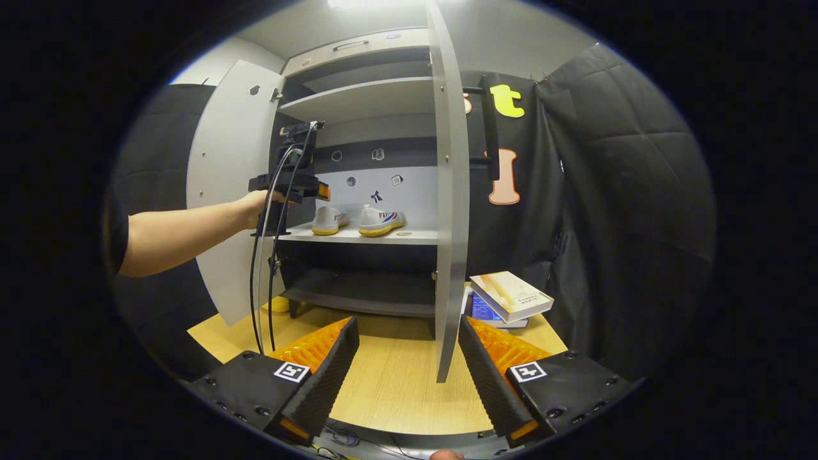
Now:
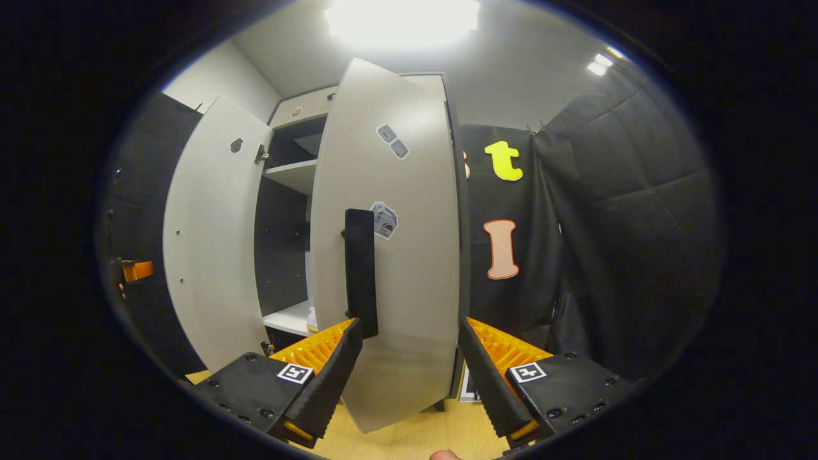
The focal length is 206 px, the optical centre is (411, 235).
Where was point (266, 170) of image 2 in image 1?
[280, 106]
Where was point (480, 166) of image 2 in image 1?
[483, 103]
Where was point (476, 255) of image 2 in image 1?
[475, 179]
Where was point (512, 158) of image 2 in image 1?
[514, 99]
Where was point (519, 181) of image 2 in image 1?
[520, 118]
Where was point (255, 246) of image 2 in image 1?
[270, 168]
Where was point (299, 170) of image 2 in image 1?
[311, 102]
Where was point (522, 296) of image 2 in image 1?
[523, 226]
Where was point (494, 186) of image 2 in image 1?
[495, 120]
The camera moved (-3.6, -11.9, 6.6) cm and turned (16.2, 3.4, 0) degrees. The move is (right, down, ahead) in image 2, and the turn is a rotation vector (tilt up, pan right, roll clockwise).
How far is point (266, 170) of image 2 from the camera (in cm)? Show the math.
Same point in image 1: (280, 106)
Lens distortion: too large to triangulate
Estimated depth ~ 43.0 cm
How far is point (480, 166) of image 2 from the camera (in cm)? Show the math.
Same point in image 1: (483, 103)
Lens distortion: too large to triangulate
Estimated depth ~ 97.0 cm
